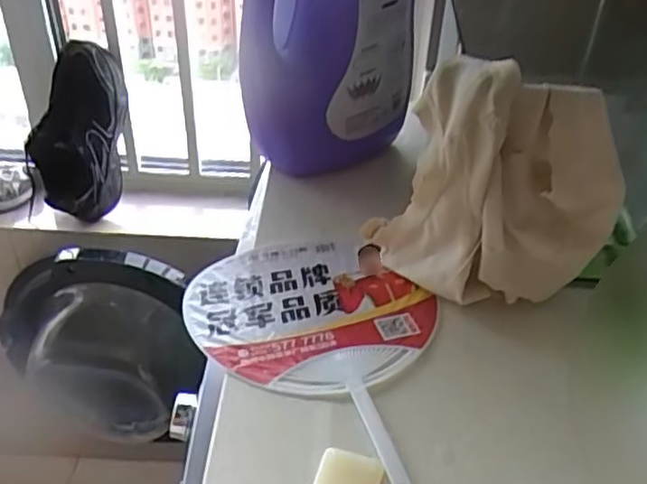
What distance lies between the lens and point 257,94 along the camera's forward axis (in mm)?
780

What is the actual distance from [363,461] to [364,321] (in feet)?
0.471

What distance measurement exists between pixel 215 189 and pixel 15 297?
37.2 centimetres

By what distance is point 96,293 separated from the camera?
1.015 m

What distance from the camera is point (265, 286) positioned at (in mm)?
589

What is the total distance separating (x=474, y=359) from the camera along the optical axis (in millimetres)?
532

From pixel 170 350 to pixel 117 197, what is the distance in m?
0.279

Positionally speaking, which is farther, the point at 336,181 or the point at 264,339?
the point at 336,181

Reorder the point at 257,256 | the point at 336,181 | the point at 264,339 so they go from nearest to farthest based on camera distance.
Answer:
the point at 264,339 < the point at 257,256 < the point at 336,181

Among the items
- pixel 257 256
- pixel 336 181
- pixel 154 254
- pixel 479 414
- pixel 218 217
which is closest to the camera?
pixel 479 414

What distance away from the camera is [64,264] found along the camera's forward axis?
1.002 meters

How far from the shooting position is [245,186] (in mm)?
1166

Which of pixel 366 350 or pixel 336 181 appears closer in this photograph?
pixel 366 350

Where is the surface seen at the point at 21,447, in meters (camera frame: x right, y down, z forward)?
(-0.637, 0.433, 1.380)

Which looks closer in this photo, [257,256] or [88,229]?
[257,256]

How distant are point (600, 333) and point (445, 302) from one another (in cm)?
13.0

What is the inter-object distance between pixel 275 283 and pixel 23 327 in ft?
2.175

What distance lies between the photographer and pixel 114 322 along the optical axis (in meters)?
1.038

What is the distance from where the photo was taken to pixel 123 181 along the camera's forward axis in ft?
3.682

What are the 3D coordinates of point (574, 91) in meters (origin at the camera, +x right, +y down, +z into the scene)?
(0.192, -0.115, 0.501)

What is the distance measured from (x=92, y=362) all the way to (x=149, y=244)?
20.0 centimetres

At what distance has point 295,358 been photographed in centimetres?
52.3

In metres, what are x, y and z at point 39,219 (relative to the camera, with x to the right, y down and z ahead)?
(-0.473, -0.037, 1.090)
